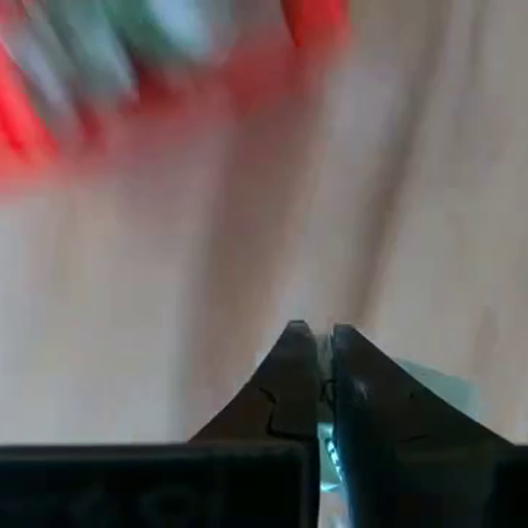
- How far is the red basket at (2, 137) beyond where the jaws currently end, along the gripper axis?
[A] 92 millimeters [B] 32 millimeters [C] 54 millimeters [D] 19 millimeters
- A
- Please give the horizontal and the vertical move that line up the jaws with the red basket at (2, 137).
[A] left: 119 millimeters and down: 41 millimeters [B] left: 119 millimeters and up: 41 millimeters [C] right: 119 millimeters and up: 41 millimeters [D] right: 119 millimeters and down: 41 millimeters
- B
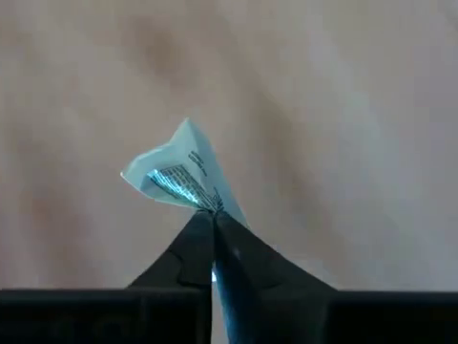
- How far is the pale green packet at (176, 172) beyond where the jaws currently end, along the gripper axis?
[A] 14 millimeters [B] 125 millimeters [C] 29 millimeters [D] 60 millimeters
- A
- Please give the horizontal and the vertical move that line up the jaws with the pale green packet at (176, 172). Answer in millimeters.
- Left: 14 millimeters and up: 16 millimeters
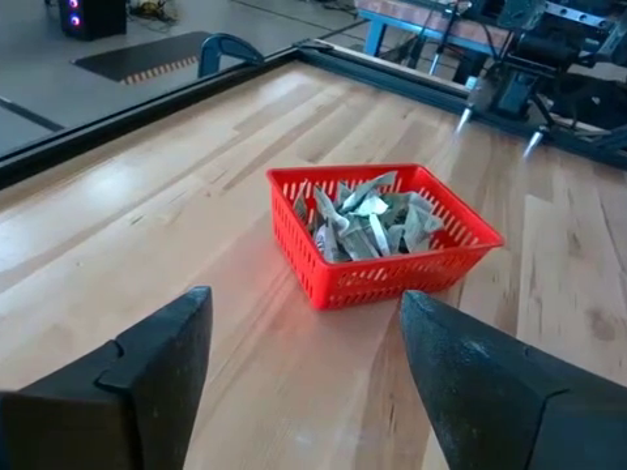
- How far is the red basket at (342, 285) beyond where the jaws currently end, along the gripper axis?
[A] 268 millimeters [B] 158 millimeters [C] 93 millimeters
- B
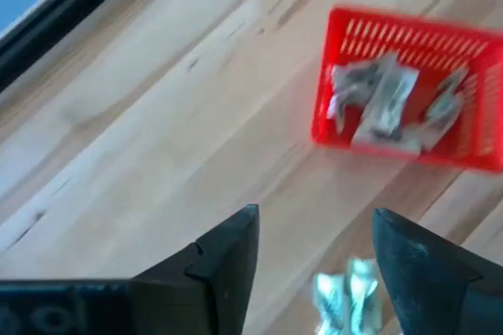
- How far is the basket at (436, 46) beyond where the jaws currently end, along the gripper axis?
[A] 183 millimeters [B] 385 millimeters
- A
